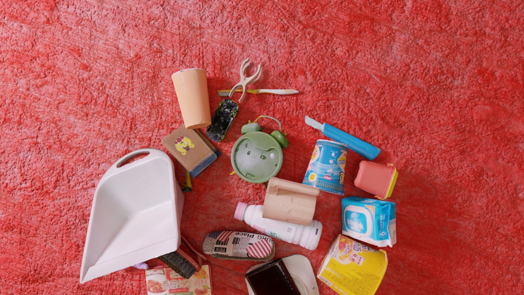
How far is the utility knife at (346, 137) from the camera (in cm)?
86.7
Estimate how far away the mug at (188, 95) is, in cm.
84.5
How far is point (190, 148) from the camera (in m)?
0.850
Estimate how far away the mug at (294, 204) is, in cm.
79.3
